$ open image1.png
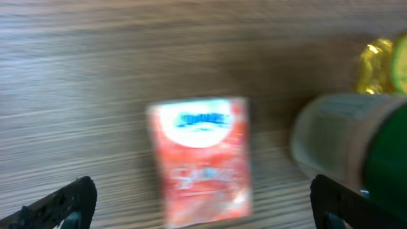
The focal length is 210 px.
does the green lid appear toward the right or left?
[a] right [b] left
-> [a]
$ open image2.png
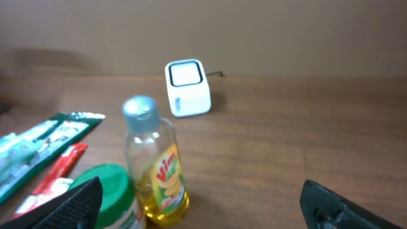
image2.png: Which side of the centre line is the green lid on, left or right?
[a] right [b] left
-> [b]
